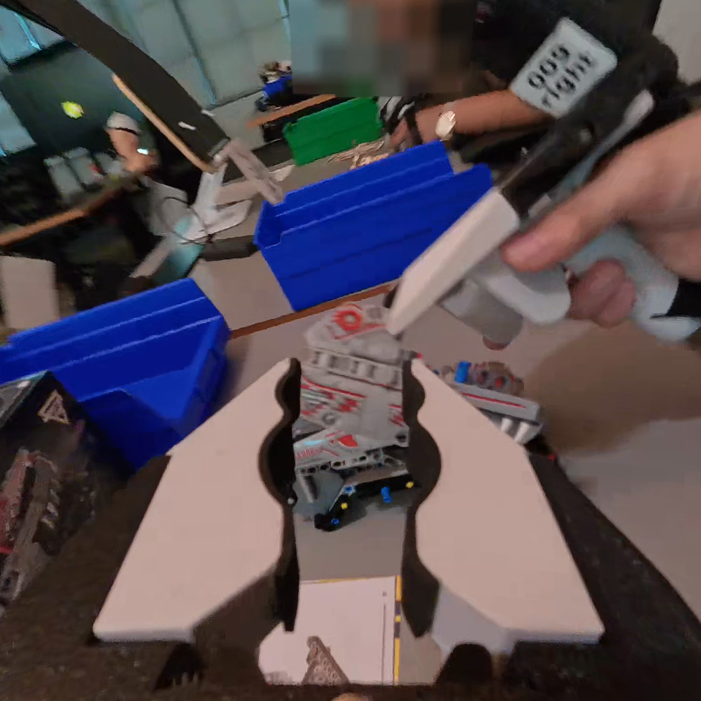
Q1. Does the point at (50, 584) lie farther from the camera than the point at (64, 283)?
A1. No

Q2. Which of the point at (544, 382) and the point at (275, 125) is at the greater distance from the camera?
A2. The point at (275, 125), it's more distant.

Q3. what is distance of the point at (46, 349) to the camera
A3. Close to 56.2 cm.

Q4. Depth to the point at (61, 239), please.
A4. It's roughly 316.9 cm from the lens.

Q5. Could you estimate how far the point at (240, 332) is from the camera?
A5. Somewhere near 62.0 cm.

